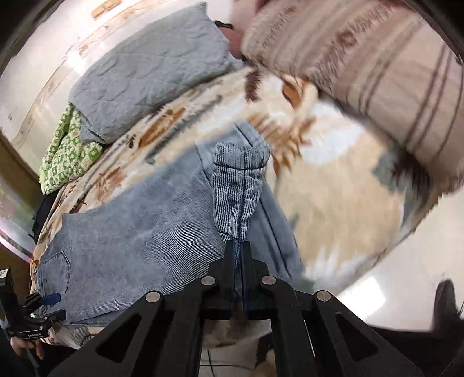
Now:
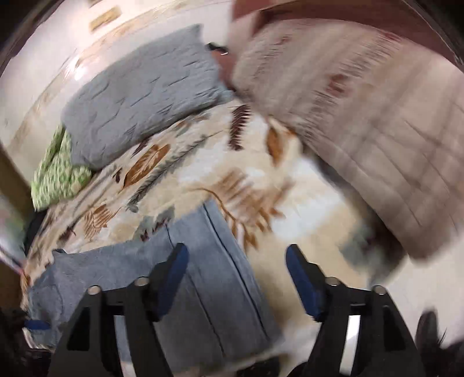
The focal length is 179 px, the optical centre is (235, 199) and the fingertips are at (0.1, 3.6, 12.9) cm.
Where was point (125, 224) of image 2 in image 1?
[141, 175]
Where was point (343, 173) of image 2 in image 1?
[359, 105]
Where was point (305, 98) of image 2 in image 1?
[316, 52]
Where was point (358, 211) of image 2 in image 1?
[380, 140]
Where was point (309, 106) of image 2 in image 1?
[321, 58]
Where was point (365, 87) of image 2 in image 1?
[370, 40]
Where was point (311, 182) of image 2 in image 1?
[332, 118]
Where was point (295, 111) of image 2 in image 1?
[308, 64]
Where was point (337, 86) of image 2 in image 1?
[345, 40]
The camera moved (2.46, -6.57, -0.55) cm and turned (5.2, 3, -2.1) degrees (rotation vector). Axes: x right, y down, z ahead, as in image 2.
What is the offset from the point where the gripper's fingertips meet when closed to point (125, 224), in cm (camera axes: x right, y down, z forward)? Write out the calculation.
Match in image 1: (141, 175)
Lens distortion: too large to triangulate
Depth ≈ 27.6 cm
Right of the camera ≈ -19.9 cm
Down from the camera ≈ 4.6 cm
From the fingertips = (right, down, depth) − fingertips = (-19.9, 4.6, 27.6) − (0.1, 3.6, 12.9) = (-20.0, 1.0, 14.7) cm
Would the fingertips close on that exact spot? no
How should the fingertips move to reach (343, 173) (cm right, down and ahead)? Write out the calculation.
Match in image 1: (359, 105)
Lens distortion: too large to triangulate
Depth ≈ 19.0 cm
Right of the camera ≈ 13.2 cm
Down from the camera ≈ -3.1 cm
From the fingertips = (right, down, depth) − fingertips = (13.2, -3.1, 19.0) − (0.1, 3.6, 12.9) = (13.1, -6.7, 6.1) cm
Would the fingertips close on that exact spot? no
